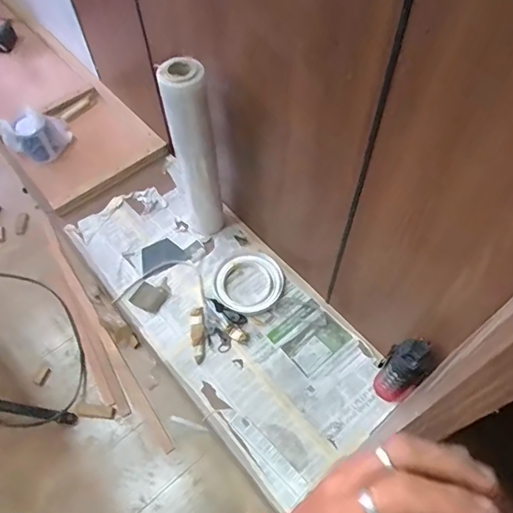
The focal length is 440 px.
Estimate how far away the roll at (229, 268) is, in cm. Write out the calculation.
Endpoints: (213, 284), (285, 284)
Real size ≈ 19.4 cm
Apparent size = 285 - 213 = 72 px
Depth = focal length · real size / apparent size = 440 · 19.4 / 72 = 118.6 cm
